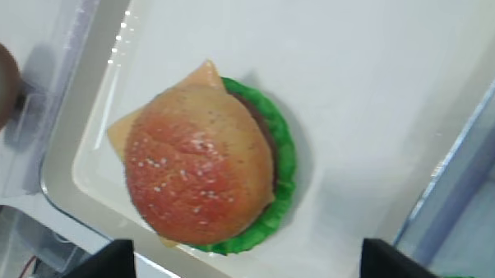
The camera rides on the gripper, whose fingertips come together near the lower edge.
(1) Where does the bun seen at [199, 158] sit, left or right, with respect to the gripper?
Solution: left
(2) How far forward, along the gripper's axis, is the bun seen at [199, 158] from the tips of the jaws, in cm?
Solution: 9.4
